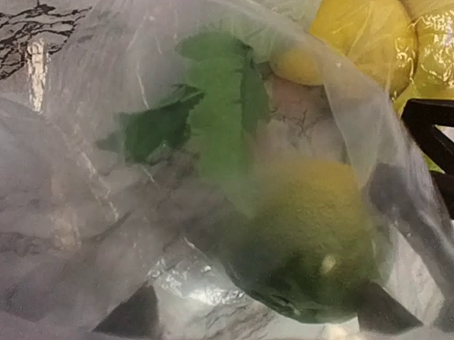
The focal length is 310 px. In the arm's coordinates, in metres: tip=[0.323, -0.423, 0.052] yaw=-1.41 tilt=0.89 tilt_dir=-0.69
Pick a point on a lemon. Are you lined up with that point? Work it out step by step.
Lemon: at (309, 245)
Going straight down, the gripper lands at: (192, 274)
Error right in the picture ≈ 0.006 m
Error up in the picture ≈ 0.021 m
Picture right, in the arm's axes = (cos(yaw), sin(yaw)) = (cos(-1.41), sin(-1.41)) = (0.160, -0.987)
Picture up, in the arm's axes = (-sin(yaw), cos(yaw)) = (0.987, 0.160)
Move = error right × picture right + error up × picture up = 0.006 × (0.160, -0.987) + 0.021 × (0.987, 0.160) = (0.022, -0.003) m
Goal = tip + move = (0.323, -0.423) + (0.022, -0.003) = (0.345, -0.426) m
Distance to move = √(0.022² + (-0.003)²) = 0.022 m
Lined up (within 0.02 m)? 0.022 ≥ 0.02, so no
